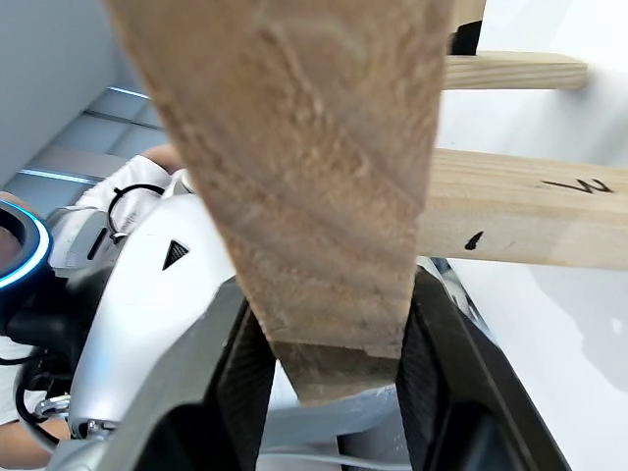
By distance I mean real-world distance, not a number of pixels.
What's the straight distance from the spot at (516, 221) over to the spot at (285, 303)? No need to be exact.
0.10 m
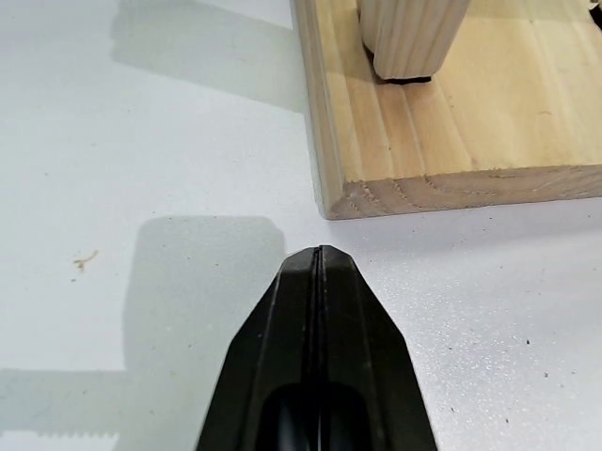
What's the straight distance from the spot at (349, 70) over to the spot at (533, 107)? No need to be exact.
0.07 m
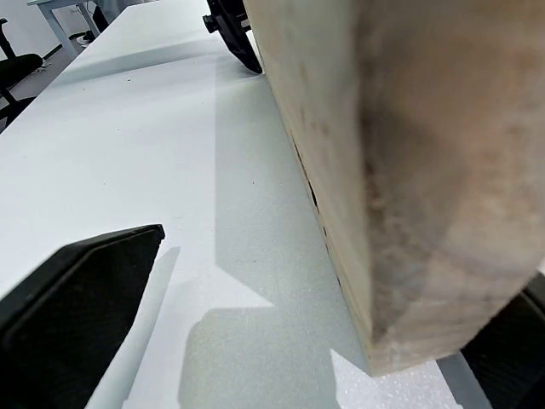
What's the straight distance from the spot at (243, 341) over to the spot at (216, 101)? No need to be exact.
0.19 m
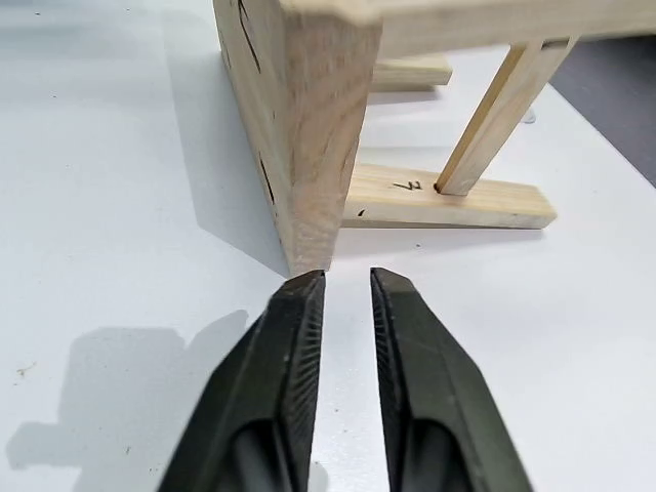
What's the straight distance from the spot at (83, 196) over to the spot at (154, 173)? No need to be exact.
0.04 m
